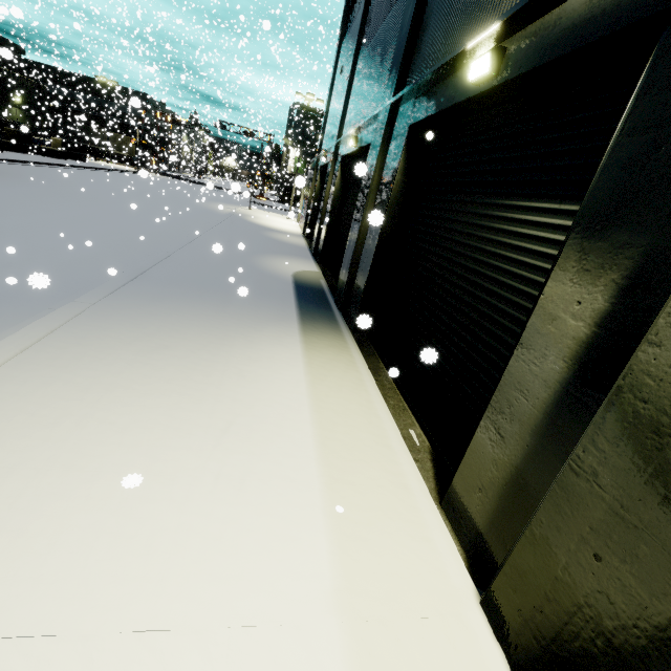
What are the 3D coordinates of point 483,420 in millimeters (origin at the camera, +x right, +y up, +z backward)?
(1464, -843, -3311)

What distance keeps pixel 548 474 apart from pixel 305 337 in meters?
5.03

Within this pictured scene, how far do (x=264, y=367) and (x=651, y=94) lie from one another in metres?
5.00

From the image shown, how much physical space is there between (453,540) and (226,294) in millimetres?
6916

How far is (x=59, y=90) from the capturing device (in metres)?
51.2

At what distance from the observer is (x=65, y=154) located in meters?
34.3

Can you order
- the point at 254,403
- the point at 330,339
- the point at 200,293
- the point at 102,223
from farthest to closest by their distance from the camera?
the point at 102,223
the point at 200,293
the point at 330,339
the point at 254,403

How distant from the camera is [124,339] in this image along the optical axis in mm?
5199

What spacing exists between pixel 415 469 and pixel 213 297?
5.93 metres

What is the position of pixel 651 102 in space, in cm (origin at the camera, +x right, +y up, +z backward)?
(210, 155, -223)

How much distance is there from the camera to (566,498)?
7.08ft

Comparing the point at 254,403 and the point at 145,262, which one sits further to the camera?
the point at 145,262

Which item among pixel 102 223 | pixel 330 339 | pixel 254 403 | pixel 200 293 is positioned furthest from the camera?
pixel 102 223

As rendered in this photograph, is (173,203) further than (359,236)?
Yes

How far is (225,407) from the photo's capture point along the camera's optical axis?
425cm

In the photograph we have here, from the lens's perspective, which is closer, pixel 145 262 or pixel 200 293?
pixel 200 293

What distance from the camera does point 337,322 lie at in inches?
324

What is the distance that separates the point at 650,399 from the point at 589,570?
41.8 inches

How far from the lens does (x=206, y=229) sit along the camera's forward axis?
1592 centimetres

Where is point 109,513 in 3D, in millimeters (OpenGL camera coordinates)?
(-1826, -1436, -2711)

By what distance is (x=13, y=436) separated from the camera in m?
3.15

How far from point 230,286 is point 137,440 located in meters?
5.95

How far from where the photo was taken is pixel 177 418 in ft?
12.7
